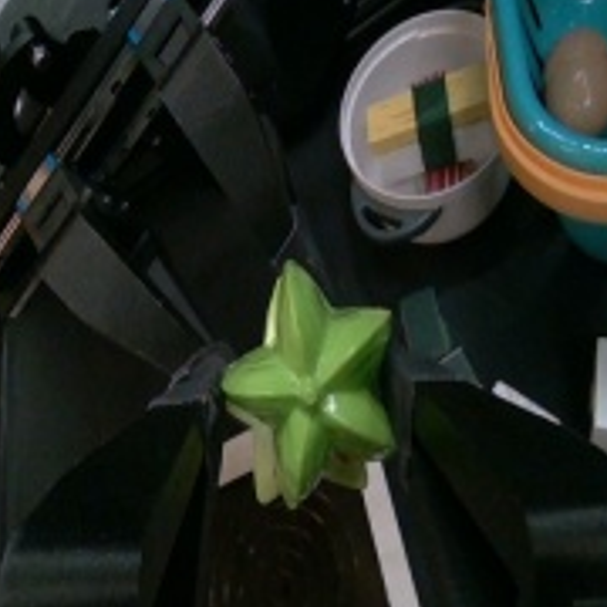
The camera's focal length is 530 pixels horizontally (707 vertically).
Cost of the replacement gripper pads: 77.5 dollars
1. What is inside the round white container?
A yellow block-like item with a dark green band around it is inside the white container.
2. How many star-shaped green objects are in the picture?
There is one star-shaped green object.
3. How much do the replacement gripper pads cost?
77.5 dollars
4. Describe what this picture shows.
A gripper's dark jaws are around a green star-shaped object that looks like a starfruit, with a white container and a teal and orange container on a dark surface nearby.
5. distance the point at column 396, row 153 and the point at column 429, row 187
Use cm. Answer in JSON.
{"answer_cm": 3}
